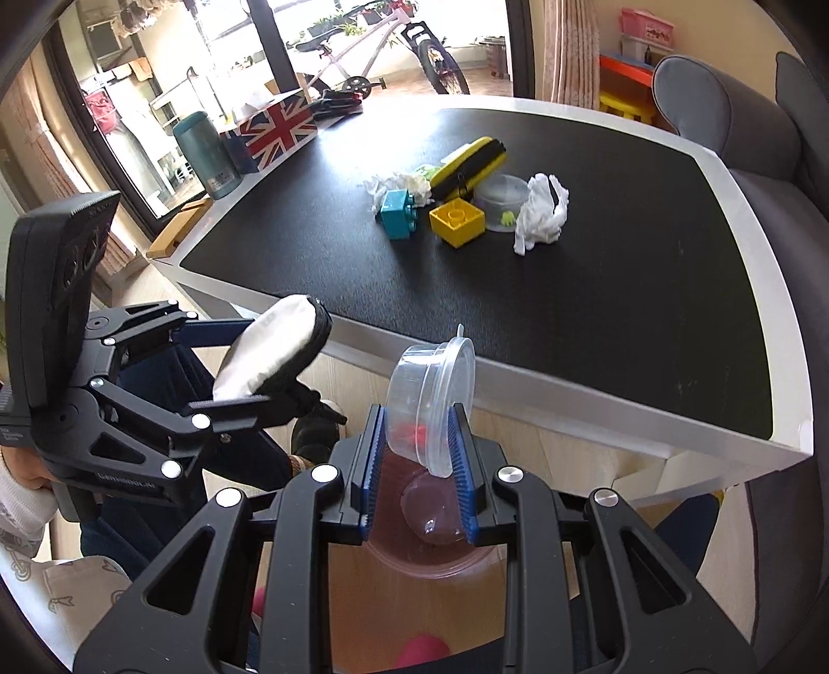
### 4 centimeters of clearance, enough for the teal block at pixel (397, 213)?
yes

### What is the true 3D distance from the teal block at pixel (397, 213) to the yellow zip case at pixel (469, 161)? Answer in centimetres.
approx 7.2 centimeters

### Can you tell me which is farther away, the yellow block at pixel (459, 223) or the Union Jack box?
The Union Jack box sits farther back.

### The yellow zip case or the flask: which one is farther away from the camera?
The flask is the farther one.

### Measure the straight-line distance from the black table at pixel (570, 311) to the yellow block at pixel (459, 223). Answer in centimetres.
My estimate is 10.8 centimeters.

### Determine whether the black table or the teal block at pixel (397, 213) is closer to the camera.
The black table is the nearer one.

